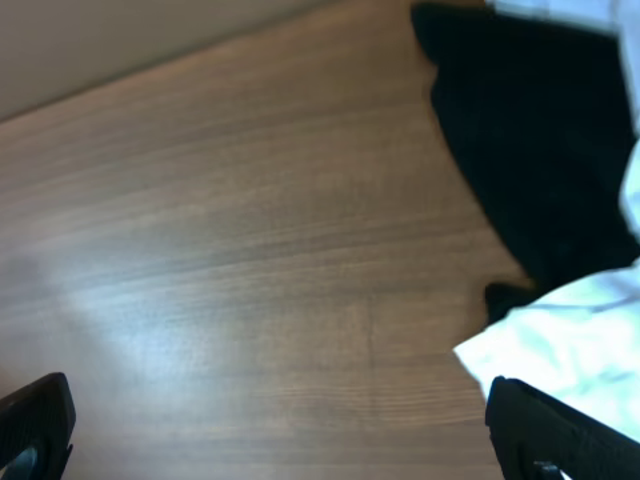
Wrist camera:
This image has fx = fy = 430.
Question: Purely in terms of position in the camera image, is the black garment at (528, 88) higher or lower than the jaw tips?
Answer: In the camera image, the black garment at (528, 88) appears higher than the jaw tips.

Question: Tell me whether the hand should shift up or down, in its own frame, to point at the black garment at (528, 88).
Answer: The gripper should go up.

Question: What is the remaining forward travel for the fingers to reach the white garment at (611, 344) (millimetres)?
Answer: The white garment at (611, 344) is 151 mm ahead.

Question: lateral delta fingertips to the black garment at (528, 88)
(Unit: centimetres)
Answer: Maybe 18.0 cm right.

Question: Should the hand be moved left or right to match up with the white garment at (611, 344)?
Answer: Right, that's it.

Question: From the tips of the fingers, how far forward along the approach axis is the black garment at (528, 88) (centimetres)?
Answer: About 27.5 cm along the axis.

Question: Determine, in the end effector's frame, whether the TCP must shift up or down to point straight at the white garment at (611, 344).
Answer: Shift down.

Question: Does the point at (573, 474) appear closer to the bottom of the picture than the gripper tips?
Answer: Yes.

